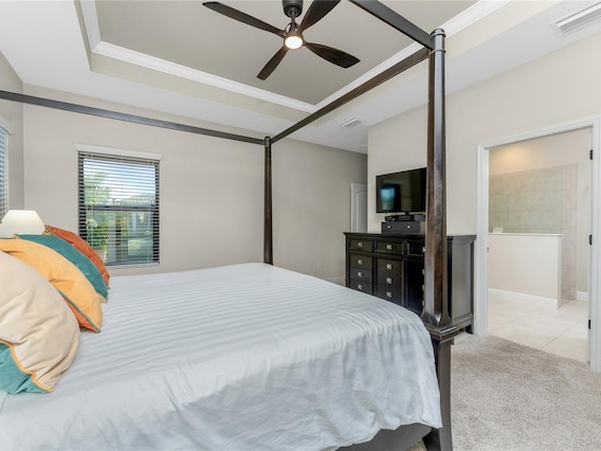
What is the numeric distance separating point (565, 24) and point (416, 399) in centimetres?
285

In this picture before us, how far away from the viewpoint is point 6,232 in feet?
6.64

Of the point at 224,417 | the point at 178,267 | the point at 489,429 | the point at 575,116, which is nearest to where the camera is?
the point at 224,417

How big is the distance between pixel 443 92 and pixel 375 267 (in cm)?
248

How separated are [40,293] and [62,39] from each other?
8.12 feet

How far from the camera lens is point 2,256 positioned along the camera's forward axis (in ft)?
2.72

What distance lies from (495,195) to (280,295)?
16.6 feet

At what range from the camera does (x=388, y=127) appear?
4.00 metres

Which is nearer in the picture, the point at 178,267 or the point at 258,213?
the point at 178,267

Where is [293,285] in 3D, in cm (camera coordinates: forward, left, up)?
(186, 5, -40)

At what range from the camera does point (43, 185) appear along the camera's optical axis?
305 centimetres

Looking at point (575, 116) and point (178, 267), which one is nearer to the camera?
point (575, 116)

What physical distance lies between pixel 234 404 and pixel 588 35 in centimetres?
356

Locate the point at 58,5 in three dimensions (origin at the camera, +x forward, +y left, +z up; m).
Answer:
(1.90, 1.64, 1.49)

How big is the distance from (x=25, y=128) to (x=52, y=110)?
1.04 feet

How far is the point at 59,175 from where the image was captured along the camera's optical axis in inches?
123

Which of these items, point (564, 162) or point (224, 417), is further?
point (564, 162)

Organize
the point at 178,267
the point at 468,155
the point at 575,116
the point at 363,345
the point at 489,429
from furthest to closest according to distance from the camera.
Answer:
the point at 178,267, the point at 468,155, the point at 575,116, the point at 489,429, the point at 363,345

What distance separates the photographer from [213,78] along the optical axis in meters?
3.35

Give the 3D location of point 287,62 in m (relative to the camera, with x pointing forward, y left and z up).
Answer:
(3.04, 0.14, 1.76)

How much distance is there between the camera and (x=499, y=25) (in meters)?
2.21

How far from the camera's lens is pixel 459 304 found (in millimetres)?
2881

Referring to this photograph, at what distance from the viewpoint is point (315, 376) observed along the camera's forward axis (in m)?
1.00
